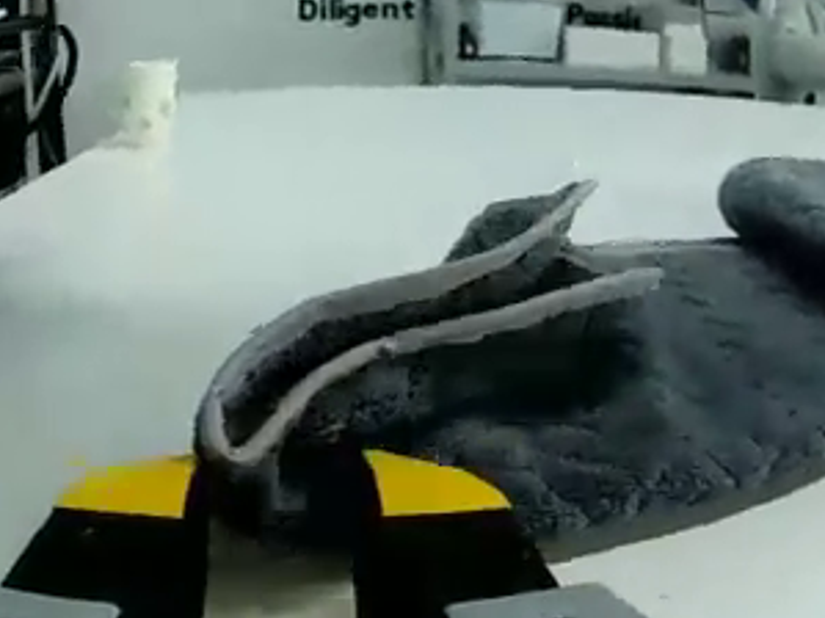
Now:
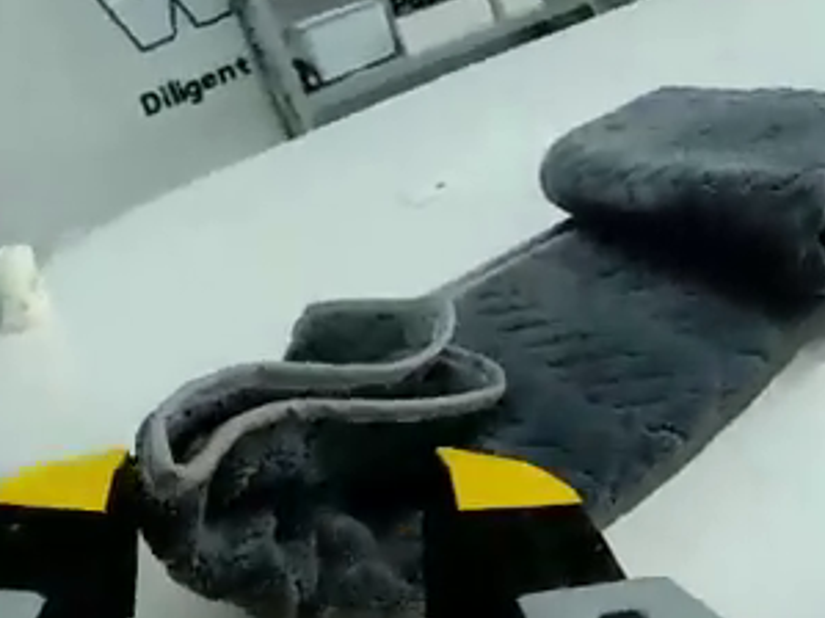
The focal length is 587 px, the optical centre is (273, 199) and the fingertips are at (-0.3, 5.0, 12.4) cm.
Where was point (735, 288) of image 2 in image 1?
out of view
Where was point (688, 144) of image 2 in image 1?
out of view
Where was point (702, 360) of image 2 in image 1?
out of view
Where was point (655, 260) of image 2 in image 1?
[815, 295]
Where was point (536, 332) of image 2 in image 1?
[705, 311]
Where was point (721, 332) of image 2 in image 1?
out of view
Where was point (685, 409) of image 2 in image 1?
out of view
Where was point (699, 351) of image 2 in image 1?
out of view
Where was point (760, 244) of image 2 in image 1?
out of view
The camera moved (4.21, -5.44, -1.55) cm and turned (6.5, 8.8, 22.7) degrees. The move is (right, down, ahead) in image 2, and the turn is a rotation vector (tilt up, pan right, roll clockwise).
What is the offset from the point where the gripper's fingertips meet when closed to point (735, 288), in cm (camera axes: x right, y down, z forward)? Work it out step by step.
Match in image 1: out of view, so can't triangulate
Estimated depth ≈ 17.7 cm
Right of the camera ≈ 18.4 cm
Down from the camera ≈ 3.5 cm
Offset = (right, down, depth) − fingertips = (18.4, 3.5, 17.7) − (-0.3, 5.0, 12.4) = (18.7, -1.5, 5.3) cm
Is that point where the fingertips would close? no
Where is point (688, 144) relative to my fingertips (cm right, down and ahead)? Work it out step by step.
Match in image 1: out of view, so can't triangulate
Estimated depth ≈ 22.6 cm
Right of the camera ≈ 19.7 cm
Down from the camera ≈ -2.6 cm
Offset = (right, down, depth) − fingertips = (19.7, -2.6, 22.6) − (-0.3, 5.0, 12.4) = (20.0, -7.6, 10.2) cm
Is that point where the fingertips would close? no
